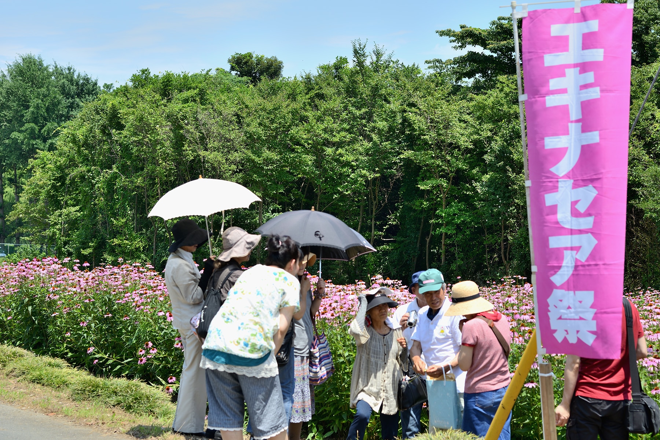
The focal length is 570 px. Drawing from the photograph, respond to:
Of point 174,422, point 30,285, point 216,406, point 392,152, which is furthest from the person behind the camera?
point 392,152

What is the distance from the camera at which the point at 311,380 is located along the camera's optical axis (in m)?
4.47

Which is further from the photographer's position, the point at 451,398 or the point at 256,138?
the point at 256,138

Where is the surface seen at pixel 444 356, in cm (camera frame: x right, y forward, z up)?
(82, 409, -98)

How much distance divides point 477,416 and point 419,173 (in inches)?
693

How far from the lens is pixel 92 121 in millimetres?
27594

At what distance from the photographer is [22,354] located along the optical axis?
7461 millimetres

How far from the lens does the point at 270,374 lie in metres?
3.32

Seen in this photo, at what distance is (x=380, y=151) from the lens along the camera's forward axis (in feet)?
70.8

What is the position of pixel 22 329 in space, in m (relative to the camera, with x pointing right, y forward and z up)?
(-4.40, 8.16, -1.57)

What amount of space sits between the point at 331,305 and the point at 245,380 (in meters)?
2.75

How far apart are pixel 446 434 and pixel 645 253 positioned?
14190mm

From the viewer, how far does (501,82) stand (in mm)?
19859

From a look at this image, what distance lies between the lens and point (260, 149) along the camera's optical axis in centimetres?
2206

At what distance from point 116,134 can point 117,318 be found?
841 inches

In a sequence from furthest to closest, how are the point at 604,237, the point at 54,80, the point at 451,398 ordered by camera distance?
the point at 54,80 > the point at 451,398 > the point at 604,237

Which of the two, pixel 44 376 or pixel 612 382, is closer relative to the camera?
pixel 612 382

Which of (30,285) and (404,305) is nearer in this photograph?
(404,305)

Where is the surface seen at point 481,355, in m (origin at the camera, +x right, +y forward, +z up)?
(0.99, 3.70, -0.88)

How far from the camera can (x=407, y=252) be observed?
859 inches

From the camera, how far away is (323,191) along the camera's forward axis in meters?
23.1

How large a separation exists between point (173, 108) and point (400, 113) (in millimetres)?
9242

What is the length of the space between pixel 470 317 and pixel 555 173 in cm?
134
